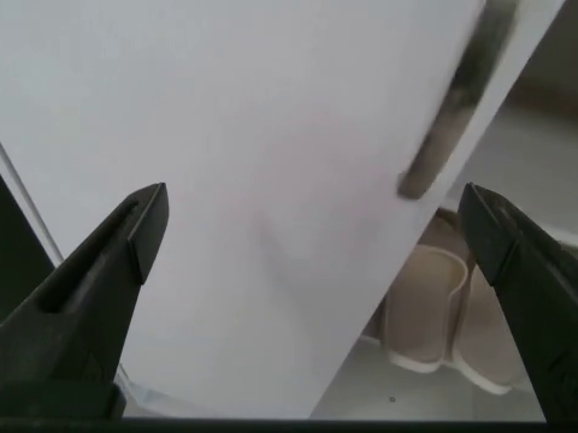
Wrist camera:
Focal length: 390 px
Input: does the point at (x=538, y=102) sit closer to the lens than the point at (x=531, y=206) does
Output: no
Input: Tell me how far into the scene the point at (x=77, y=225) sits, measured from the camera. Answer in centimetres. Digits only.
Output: 29.5
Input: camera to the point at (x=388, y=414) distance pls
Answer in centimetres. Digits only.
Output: 66.7
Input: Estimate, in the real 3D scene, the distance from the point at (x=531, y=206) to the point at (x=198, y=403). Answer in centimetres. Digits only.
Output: 48.6
